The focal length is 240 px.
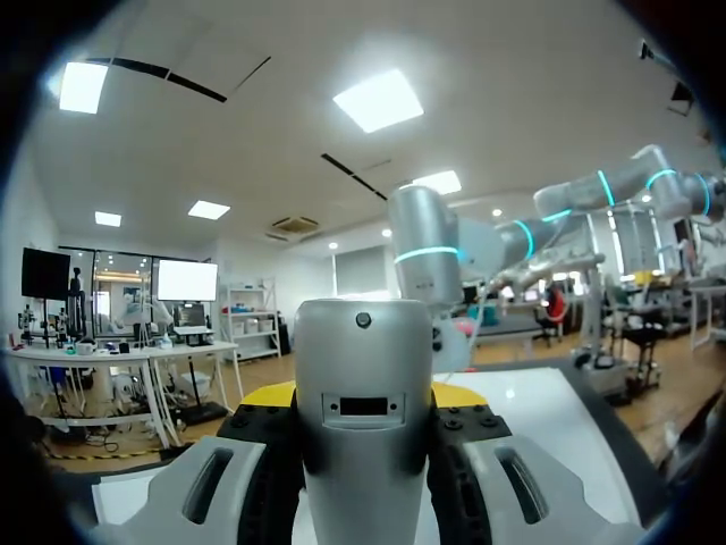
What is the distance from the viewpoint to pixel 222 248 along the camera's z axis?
4354 mm

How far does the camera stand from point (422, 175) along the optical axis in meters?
2.958

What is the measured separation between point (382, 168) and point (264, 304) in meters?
3.879

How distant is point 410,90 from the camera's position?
1438mm

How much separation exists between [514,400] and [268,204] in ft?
12.450

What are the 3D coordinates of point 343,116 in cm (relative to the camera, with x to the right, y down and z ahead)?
(-23.0, -149.2, 180.8)

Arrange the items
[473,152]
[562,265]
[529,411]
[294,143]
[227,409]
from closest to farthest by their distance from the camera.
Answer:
[529,411], [562,265], [227,409], [294,143], [473,152]

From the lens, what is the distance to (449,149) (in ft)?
7.730

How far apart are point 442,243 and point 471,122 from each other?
234.3 centimetres

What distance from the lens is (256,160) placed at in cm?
225.0

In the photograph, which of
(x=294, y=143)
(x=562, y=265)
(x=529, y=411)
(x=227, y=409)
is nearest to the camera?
(x=529, y=411)

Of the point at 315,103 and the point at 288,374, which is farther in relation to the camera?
the point at 288,374

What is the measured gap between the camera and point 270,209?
139.17 inches

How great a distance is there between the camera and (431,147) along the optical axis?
91.89 inches

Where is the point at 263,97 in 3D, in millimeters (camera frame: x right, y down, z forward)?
(-850, -1490, 1387)

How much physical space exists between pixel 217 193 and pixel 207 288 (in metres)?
1.632

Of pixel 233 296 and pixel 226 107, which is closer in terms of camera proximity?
pixel 226 107

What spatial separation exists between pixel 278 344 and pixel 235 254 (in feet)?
7.024

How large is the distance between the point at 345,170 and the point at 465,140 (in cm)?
148.0

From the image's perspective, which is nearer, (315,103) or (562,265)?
(562,265)

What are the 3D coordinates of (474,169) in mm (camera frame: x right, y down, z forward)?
(1432, -1497, 2772)

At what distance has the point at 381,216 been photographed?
4351 millimetres

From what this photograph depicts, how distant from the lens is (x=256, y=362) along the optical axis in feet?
13.384
